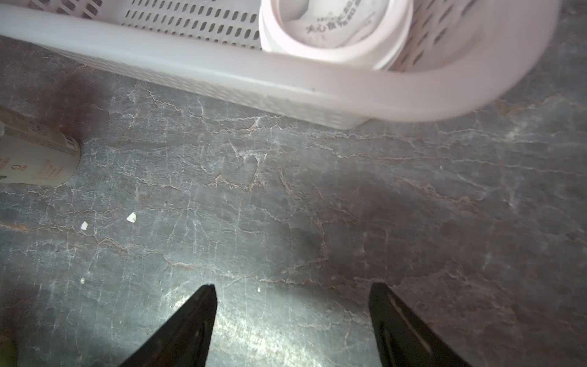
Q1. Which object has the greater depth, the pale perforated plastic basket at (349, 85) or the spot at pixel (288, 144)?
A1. The spot at pixel (288, 144)

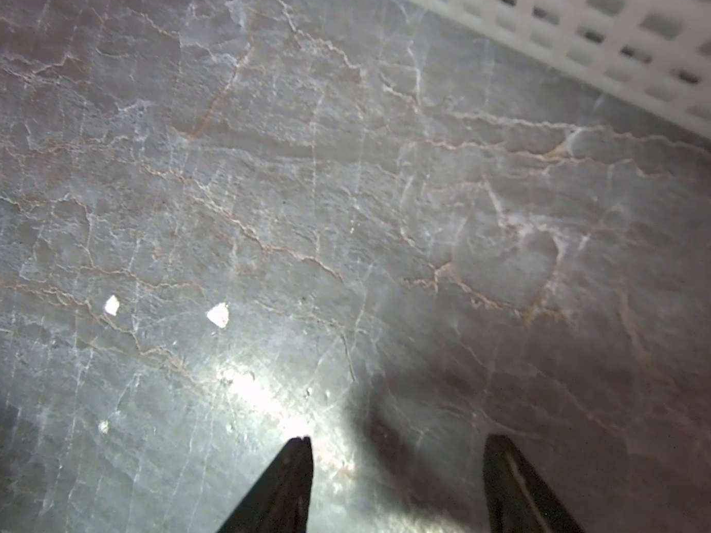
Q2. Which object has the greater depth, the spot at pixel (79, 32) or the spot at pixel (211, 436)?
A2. The spot at pixel (79, 32)

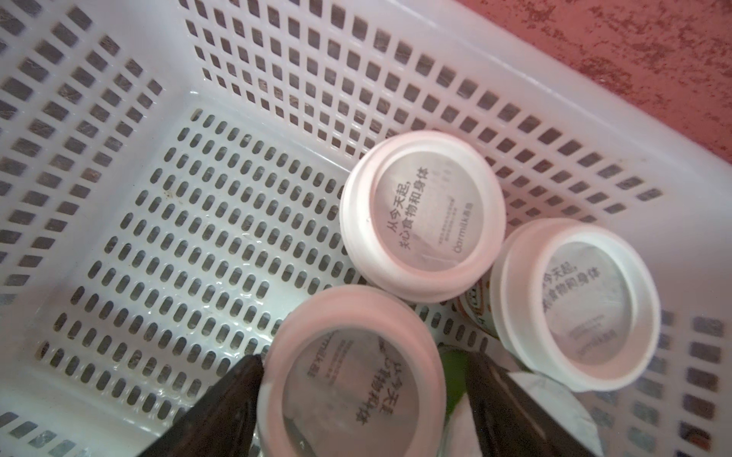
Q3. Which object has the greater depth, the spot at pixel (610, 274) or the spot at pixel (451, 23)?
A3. The spot at pixel (610, 274)

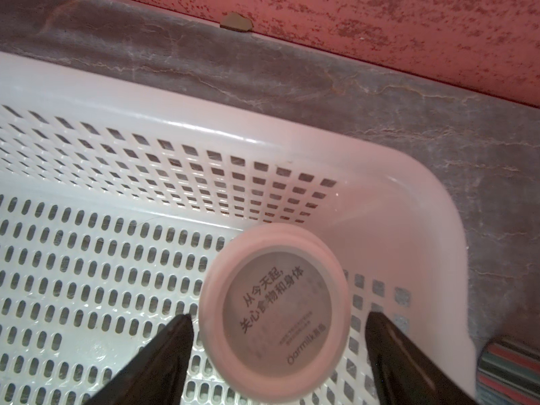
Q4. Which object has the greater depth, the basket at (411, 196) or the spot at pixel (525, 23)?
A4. The spot at pixel (525, 23)

